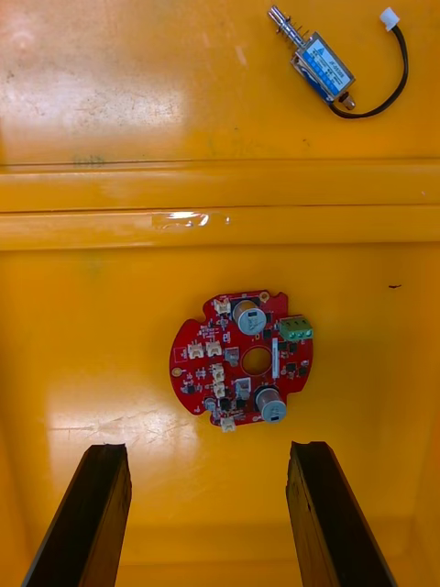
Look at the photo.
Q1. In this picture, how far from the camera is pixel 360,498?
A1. ~27.2 cm

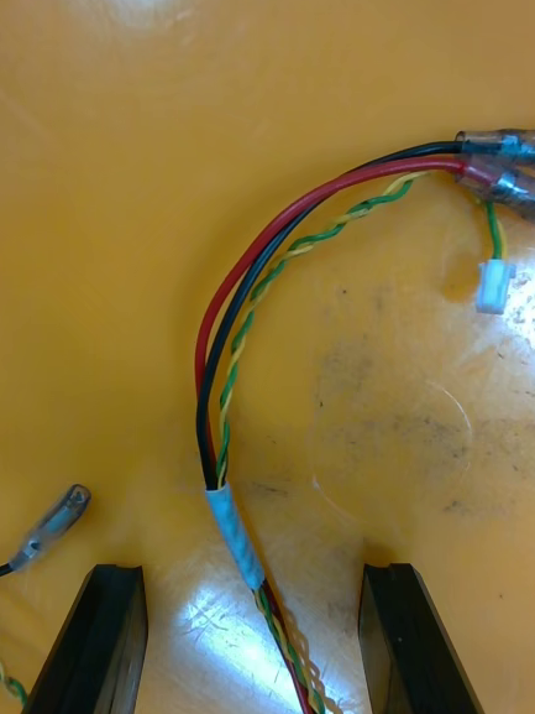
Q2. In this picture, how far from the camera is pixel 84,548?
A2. ~9.8 cm

